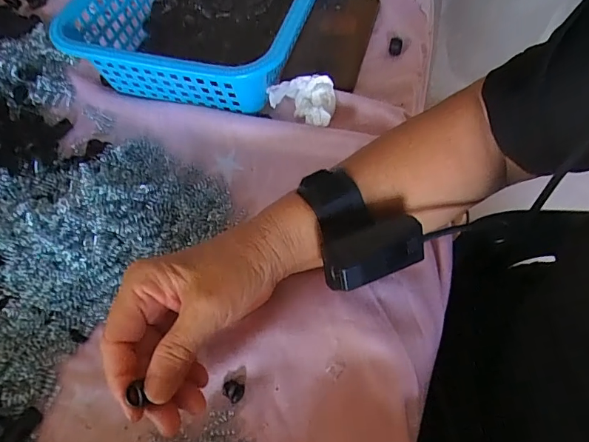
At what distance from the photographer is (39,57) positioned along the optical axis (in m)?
0.462

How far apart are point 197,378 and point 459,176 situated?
0.759ft

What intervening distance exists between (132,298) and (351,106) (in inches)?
10.47

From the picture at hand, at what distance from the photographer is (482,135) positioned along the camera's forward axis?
0.316 m

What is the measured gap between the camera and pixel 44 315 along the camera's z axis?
0.310 metres

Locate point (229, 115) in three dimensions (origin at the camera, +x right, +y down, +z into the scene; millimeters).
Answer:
(-62, -101, 407)

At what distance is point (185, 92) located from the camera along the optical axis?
0.403 m

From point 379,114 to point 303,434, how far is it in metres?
0.282

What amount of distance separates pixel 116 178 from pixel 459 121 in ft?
0.919

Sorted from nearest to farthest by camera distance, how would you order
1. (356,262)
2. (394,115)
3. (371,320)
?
(356,262) → (371,320) → (394,115)

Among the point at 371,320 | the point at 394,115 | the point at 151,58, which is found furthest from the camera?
the point at 394,115

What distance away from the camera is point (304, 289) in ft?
1.011

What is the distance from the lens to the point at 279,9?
48.1cm

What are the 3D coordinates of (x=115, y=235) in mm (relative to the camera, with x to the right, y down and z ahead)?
(-139, 12, 330)

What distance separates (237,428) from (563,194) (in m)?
0.270

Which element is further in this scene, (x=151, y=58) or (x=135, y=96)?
(x=135, y=96)

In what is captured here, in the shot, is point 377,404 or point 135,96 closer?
point 377,404

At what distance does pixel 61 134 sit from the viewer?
0.420m

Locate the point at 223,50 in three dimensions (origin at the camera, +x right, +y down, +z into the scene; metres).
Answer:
(-0.081, -0.194, 0.485)

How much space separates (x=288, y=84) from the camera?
409 mm

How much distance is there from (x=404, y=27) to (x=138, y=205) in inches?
13.57

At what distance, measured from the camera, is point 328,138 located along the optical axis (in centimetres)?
38.8

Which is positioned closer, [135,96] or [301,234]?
[301,234]
